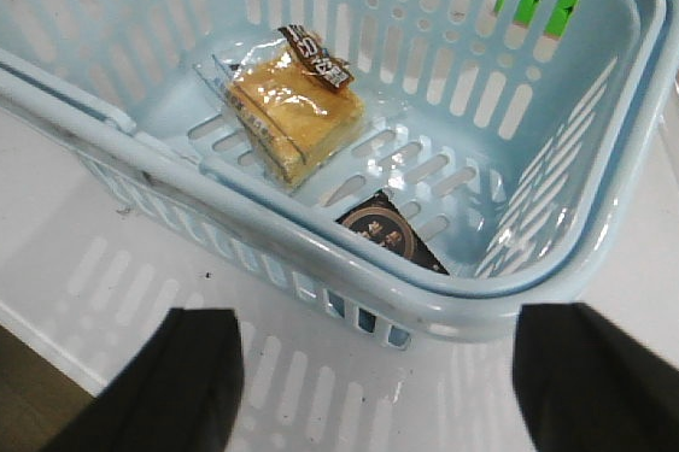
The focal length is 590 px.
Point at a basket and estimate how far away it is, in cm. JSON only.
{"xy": [522, 37], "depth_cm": 35.1}
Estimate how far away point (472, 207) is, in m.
0.42
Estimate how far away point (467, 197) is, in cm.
42.0
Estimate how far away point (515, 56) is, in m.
0.36
